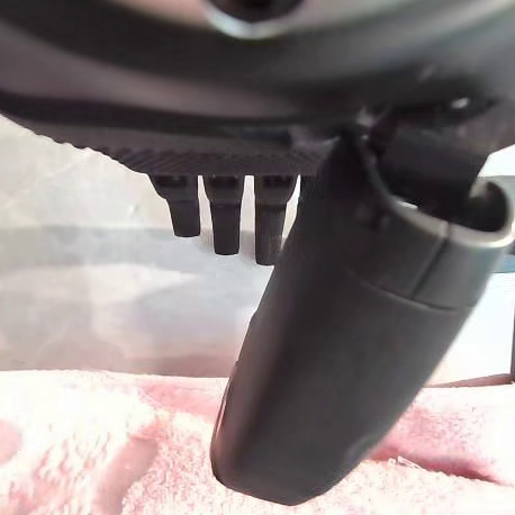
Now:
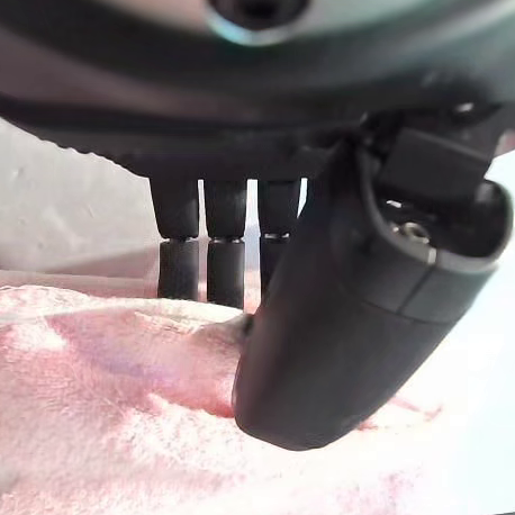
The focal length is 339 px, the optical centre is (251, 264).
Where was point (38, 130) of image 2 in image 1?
on the gripper
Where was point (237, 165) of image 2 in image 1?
on the gripper
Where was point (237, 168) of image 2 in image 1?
on the gripper
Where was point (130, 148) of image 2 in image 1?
on the gripper
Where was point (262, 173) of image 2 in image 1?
on the gripper
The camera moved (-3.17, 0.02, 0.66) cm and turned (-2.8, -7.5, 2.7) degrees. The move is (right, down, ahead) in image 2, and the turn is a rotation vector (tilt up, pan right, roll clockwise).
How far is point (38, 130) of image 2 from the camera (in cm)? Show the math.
In image 1: it moves with the camera, so can't triangulate
Estimated depth ≈ 4.4 cm
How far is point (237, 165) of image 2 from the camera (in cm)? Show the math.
In image 1: it moves with the camera, so can't triangulate
Estimated depth ≈ 7.0 cm
